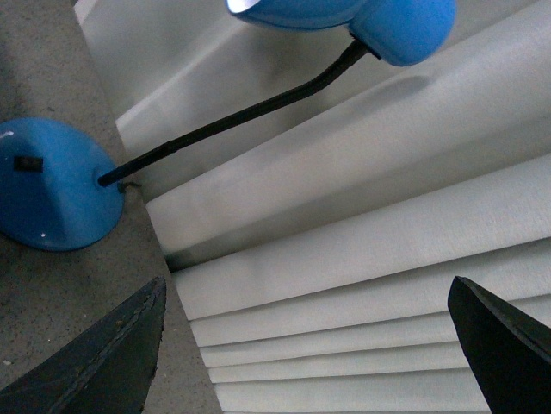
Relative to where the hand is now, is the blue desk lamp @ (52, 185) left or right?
That's left.
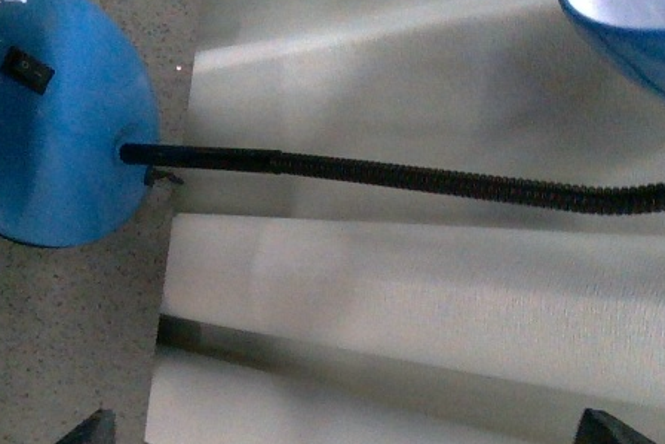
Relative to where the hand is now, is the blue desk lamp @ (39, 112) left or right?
That's left.
